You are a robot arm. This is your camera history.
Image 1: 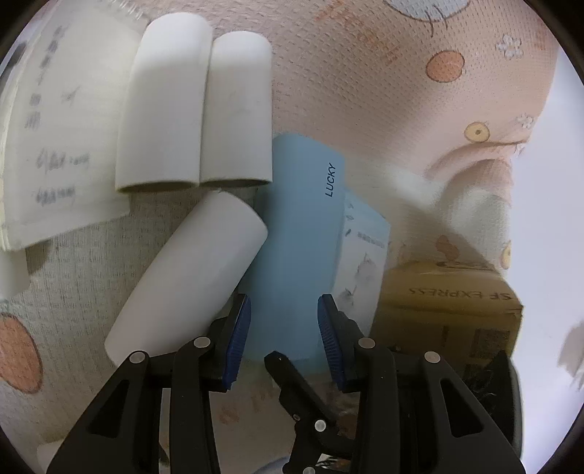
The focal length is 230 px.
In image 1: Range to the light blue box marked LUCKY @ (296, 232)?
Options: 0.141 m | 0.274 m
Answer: 0.141 m
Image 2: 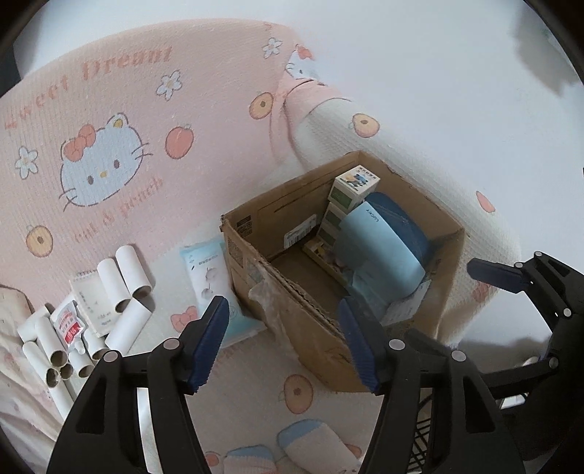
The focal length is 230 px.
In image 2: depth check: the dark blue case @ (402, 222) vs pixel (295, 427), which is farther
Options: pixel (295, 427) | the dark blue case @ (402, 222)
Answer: the dark blue case @ (402, 222)
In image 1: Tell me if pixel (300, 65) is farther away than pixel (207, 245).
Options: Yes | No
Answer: Yes
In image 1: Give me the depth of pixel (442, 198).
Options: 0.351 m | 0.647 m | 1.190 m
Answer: 0.351 m
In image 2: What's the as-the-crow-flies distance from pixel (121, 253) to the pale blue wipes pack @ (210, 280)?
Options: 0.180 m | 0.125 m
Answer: 0.180 m
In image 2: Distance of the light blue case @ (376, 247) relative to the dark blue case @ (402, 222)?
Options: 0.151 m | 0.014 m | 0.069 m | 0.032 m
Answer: 0.069 m
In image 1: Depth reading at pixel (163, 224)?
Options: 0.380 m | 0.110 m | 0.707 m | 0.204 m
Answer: 0.110 m
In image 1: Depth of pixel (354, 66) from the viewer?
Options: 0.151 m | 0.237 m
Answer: 0.151 m
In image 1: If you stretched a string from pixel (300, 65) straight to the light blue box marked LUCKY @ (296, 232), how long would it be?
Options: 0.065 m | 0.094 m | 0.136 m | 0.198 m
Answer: 0.136 m
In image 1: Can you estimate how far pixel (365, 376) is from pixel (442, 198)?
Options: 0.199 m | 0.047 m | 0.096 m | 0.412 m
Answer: 0.412 m
